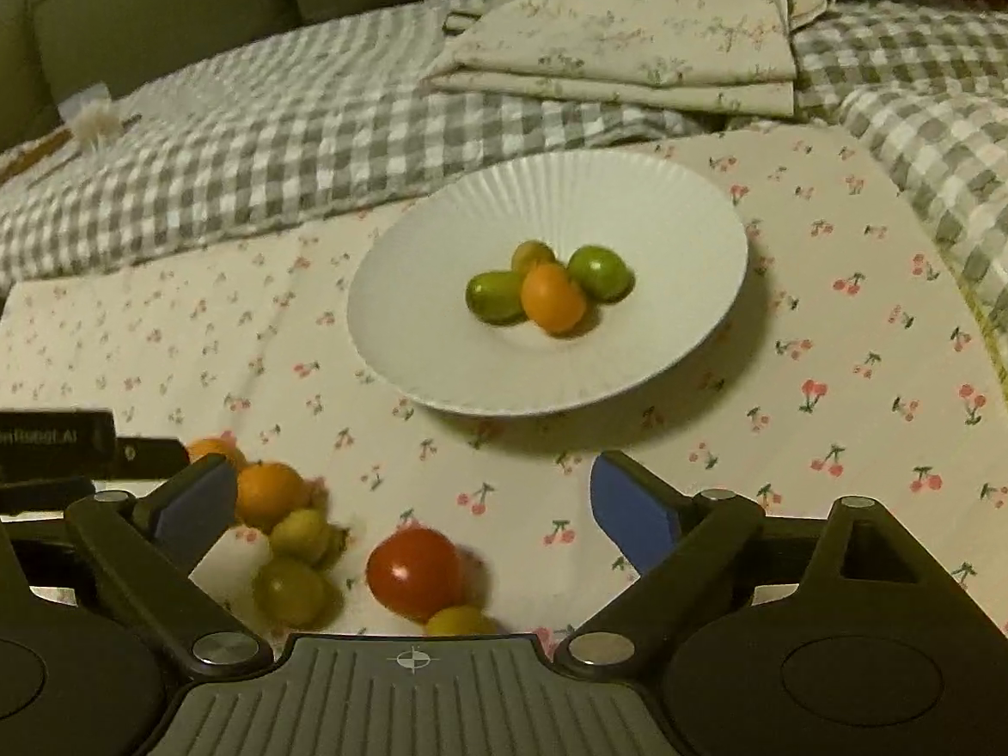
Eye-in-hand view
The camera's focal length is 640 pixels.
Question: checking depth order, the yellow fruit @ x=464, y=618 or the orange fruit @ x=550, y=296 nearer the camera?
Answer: In the depth comparison of the yellow fruit @ x=464, y=618 and the orange fruit @ x=550, y=296, the closer one is the yellow fruit.

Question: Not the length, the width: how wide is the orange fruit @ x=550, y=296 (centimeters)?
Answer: The breadth of the orange fruit @ x=550, y=296 is about 3.0cm.

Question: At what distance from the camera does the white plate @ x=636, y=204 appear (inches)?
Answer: The z-distance from the camera to the white plate @ x=636, y=204 is 14.0in.

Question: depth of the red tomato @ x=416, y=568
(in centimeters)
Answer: Relative to the camera, the red tomato @ x=416, y=568 sits at a depth of 22.4cm.

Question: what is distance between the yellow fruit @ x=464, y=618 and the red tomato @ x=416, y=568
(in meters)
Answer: The distance of the yellow fruit @ x=464, y=618 from the red tomato @ x=416, y=568 is about 0.027m.

